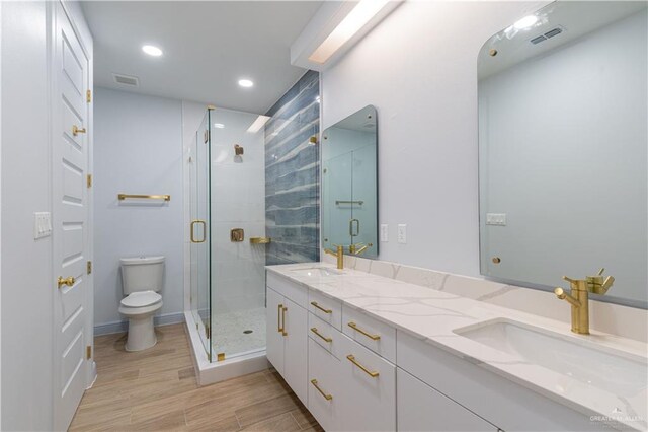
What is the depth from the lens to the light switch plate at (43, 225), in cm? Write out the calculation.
Edges: (43, 211), (43, 238)
Physical size across the line of sight ≈ 11.8 cm
Apparent size = 238 − 211 = 27 px
Focal length ≈ 290 px
Distance = focal length × physical size / apparent size = 290 × 11.8 / 27 = 126.7 cm
